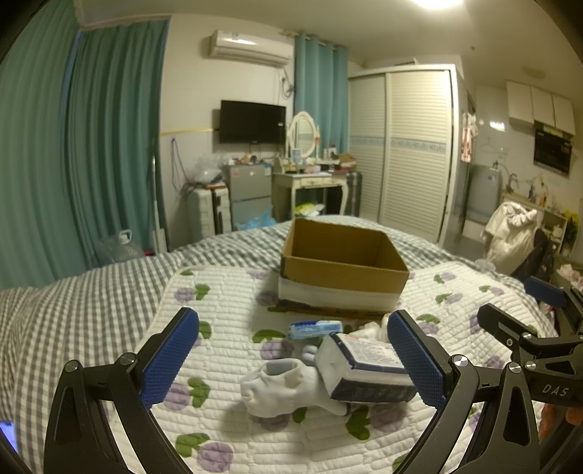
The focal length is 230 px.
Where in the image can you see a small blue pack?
[315,327]

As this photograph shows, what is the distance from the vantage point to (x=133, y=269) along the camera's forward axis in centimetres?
43.8

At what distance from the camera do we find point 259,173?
1.94 meters

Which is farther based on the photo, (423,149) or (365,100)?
(365,100)

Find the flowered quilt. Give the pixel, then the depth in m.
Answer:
(218, 293), 0.408 m

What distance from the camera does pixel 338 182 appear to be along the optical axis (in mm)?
2409

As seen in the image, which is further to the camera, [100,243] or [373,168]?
[373,168]

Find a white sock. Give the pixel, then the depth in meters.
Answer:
[283,390], 0.203 meters

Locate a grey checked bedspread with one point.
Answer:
(70, 304)

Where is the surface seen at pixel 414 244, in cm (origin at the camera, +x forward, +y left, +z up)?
(62.7, -37.1, -2.1)

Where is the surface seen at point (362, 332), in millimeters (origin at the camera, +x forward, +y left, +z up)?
(292, -100, -133)

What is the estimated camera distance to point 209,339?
31.5 cm

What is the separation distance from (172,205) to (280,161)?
114.1 cm

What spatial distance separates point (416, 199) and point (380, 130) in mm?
930

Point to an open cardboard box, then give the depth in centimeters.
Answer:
(343, 271), 34.8 centimeters

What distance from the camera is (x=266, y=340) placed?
330 millimetres

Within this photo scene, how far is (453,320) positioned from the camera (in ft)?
1.09

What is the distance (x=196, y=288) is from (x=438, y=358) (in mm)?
431

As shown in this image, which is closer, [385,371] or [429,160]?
[385,371]

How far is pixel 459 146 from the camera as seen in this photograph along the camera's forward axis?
1737 millimetres

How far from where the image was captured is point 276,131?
222.2 cm

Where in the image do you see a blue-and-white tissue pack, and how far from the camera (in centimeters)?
[362,371], 18.4 centimeters

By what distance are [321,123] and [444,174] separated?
151.6 centimetres
